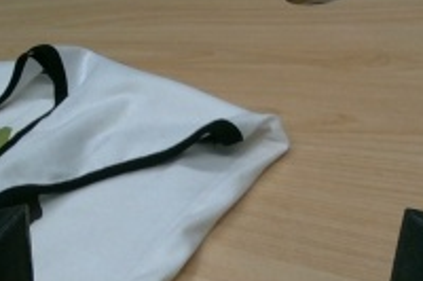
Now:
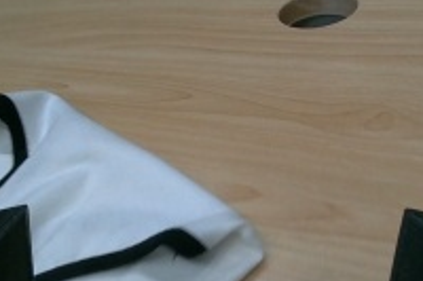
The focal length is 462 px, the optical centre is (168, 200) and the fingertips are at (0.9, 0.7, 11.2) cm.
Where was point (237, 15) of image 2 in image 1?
out of view
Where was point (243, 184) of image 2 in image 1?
[265, 106]
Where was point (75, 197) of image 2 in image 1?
[117, 118]
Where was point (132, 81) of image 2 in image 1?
[157, 46]
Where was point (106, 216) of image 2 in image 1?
[147, 130]
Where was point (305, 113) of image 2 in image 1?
[314, 58]
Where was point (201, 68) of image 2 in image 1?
[220, 35]
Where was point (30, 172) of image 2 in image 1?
[73, 103]
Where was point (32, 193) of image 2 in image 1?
[76, 117]
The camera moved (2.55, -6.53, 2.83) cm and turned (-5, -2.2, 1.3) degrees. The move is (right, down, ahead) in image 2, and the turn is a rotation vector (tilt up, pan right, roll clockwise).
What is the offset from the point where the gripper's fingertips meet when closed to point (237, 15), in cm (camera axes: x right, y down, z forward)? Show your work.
Same point in image 1: out of view, so can't triangulate
Depth ≈ 32.2 cm
Right of the camera = (x − centre x) × depth / focal length = (237 − 168) × 32.2 / 462 = 4.8 cm
Down from the camera = (y − centre y) × depth / focal length = (15 − 200) × 32.2 / 462 = -12.9 cm
From the fingertips = (right, down, depth) − fingertips = (4.8, -12.9, 32.2) − (0.9, 0.7, 11.2) = (3.9, -13.6, 21.0) cm
Between the fingers? no
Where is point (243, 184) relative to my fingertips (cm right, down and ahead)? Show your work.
Same point in image 1: (265, 106)
Lens distortion: small
Without the rotation = (265, 106) rotated by (5, 2.2, -1.3) degrees = (283, 60)
Parallax in y = 60 − 184 = -124 px
Pixels from centre = 60 − 200 = -140 px
Depth = (focal length × move down − pixels from centre × move ahead) / parallax = (462 × (-6.53) − (-140) × 2.83) / (-124) = (-3016.86 − (-396.2)) / (-124) = -2620.66 / (-124) = 21.1 cm
Right of the camera = (x − centre x) × depth / focal length = (243 − 168) × 21.1 / 462 = 3.4 cm
Down from the camera = (y − centre y) × depth / focal length = (184 − 200) × 21.1 / 462 = -0.7 cm
From the fingertips = (right, down, depth) − fingertips = (3.4, -0.7, 21.1) − (0.9, 0.7, 11.2) = (2.5, -1.4, 9.9) cm
Between the fingers? no
